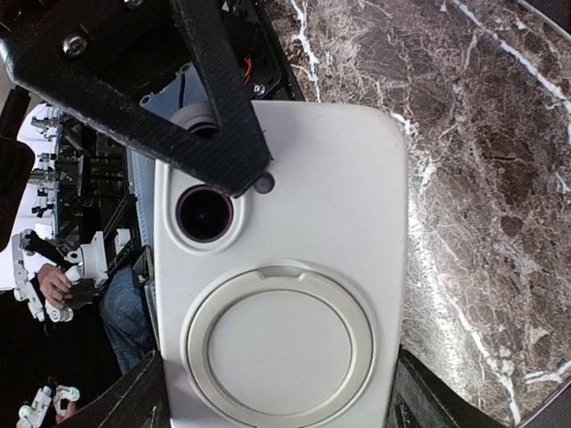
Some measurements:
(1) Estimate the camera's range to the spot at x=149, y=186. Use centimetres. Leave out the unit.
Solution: 60.4
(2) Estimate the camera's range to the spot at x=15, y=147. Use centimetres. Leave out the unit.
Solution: 8.7
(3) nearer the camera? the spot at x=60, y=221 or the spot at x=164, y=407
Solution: spot at x=164, y=407
